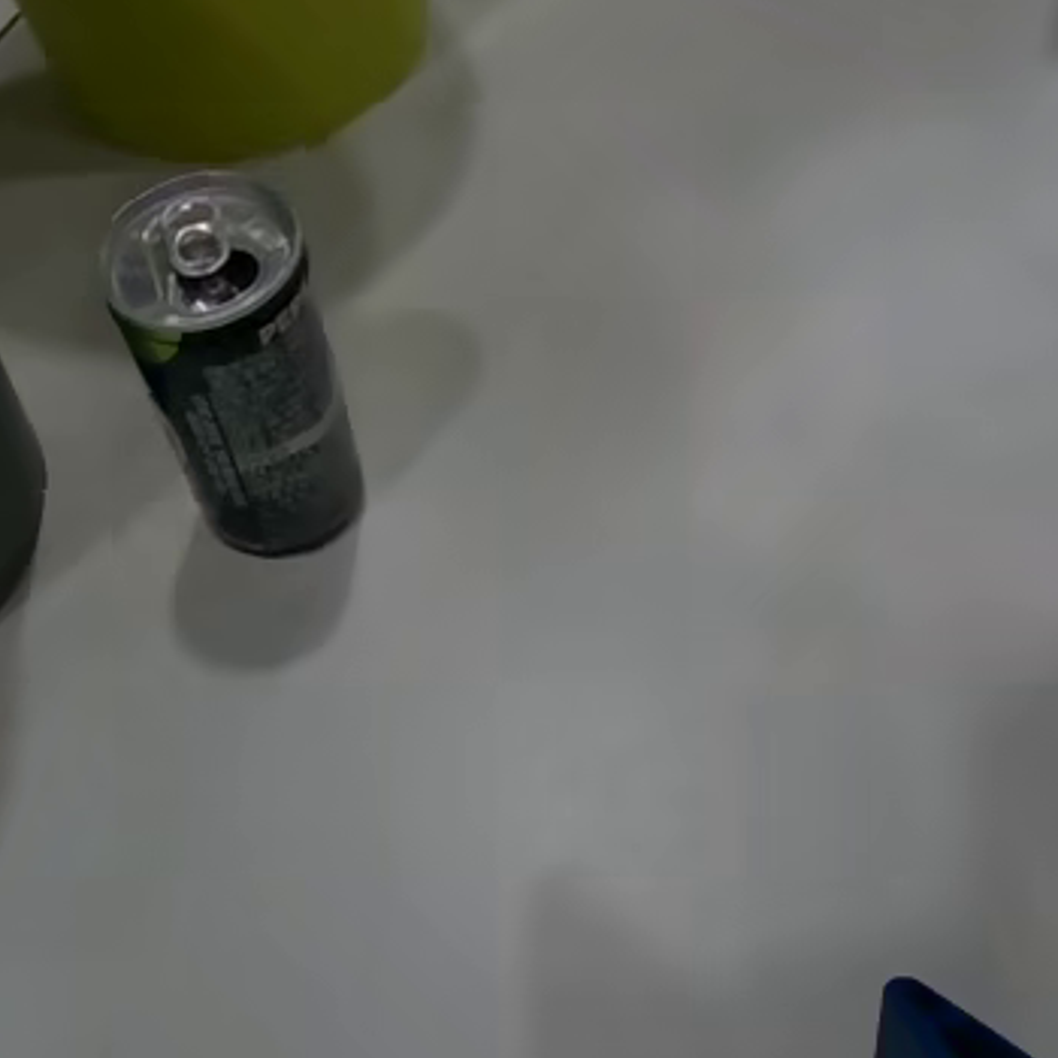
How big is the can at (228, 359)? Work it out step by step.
Physical size ≈ 11.0 cm
Edges: (182, 176), (277, 554)
Size in pixels = √((277 − 182)² + (554 − 176)²) = 390 px
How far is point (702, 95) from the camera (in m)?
0.446
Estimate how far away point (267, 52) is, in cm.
41.6
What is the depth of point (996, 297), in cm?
39.0
